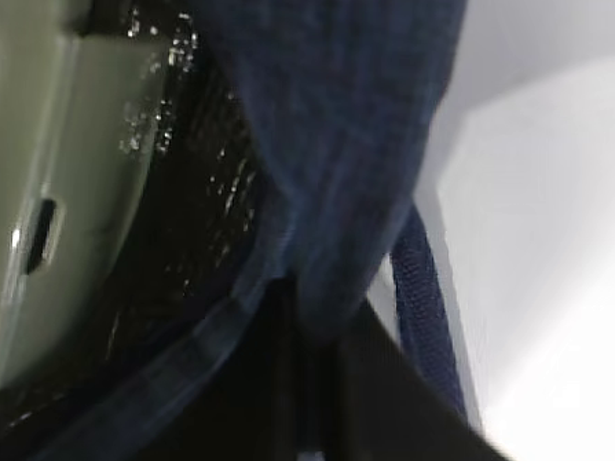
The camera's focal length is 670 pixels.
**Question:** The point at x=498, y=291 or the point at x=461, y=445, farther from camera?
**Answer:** the point at x=498, y=291

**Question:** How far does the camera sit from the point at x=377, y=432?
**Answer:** 8 centimeters

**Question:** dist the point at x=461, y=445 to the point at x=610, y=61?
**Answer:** 10 centimeters

